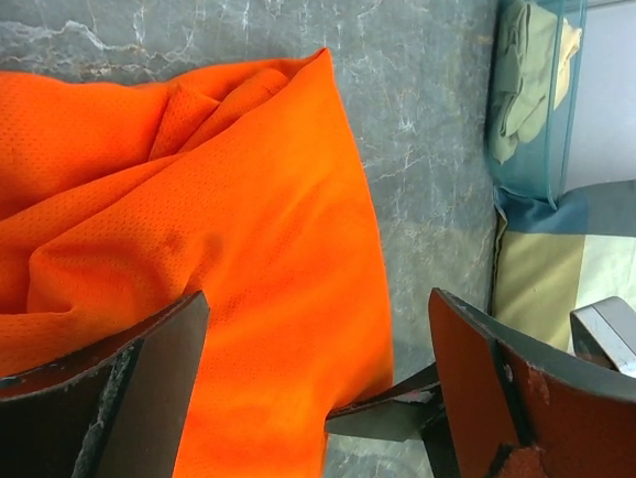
From the lens, the orange cloth seen at (183, 225) is about 13 centimetres away.
The range from the camera to point (231, 34) is 18 centimetres.
Straight-line distance, point (231, 34) to the orange cloth seen at (183, 225): 10 centimetres.
